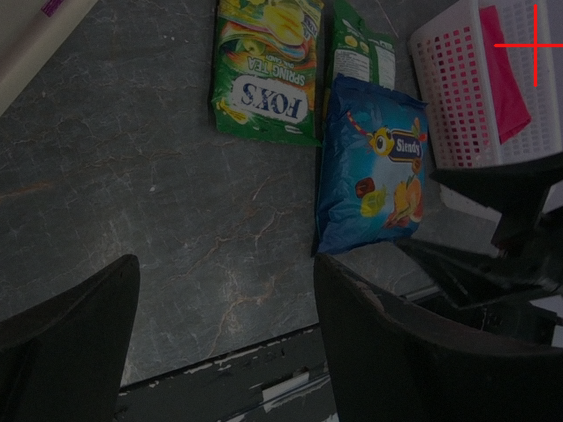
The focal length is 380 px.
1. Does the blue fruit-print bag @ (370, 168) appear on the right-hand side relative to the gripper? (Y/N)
Y
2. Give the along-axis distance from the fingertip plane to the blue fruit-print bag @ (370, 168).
23 cm
